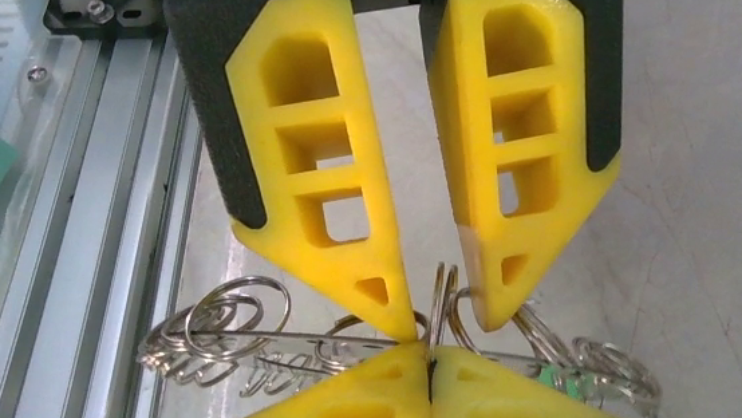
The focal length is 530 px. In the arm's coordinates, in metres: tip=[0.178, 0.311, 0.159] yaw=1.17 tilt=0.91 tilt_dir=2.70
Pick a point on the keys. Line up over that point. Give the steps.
Keys: pixel (300, 362)
Where the gripper would land: (411, 410)
Gap right in the picture ≈ -0.029 m
Gap up in the picture ≈ 0.007 m
Picture right, in the arm's axes = (cos(yaw), sin(yaw)) = (cos(1.17), sin(1.17)) = (0.390, 0.921)
Picture up, in the arm's axes = (-sin(yaw), cos(yaw)) = (-0.921, 0.390)
Move = gap right × picture right + gap up × picture up = -0.029 × (0.390, 0.921) + 0.007 × (-0.921, 0.390) = (-0.018, -0.024) m
Goal = tip + move = (0.178, 0.311) + (-0.018, -0.024) = (0.160, 0.287) m
Length of the move = √((-0.018)² + (-0.024)²) = 0.030 m
Lined up already (within 0.02 m)? 0.030 ≥ 0.02, so no
